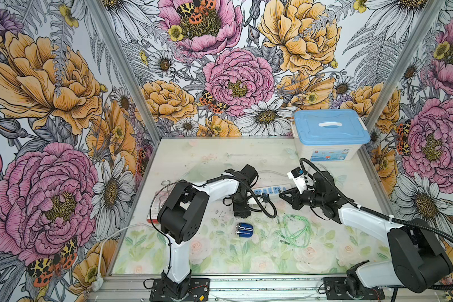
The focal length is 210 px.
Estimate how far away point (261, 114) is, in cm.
117.1
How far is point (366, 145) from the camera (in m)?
1.249
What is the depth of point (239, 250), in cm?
84.5
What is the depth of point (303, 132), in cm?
101.5
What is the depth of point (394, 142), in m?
1.005
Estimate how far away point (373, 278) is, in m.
0.589
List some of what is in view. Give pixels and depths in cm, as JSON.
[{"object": "blue lidded storage box", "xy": [319, 135], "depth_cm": 101.6}]
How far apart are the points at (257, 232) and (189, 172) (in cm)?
46.1
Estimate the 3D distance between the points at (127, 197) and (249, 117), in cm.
71.5
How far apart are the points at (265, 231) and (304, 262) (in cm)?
18.8
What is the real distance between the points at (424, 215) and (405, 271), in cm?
52.8
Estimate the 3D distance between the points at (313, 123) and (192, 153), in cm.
65.6
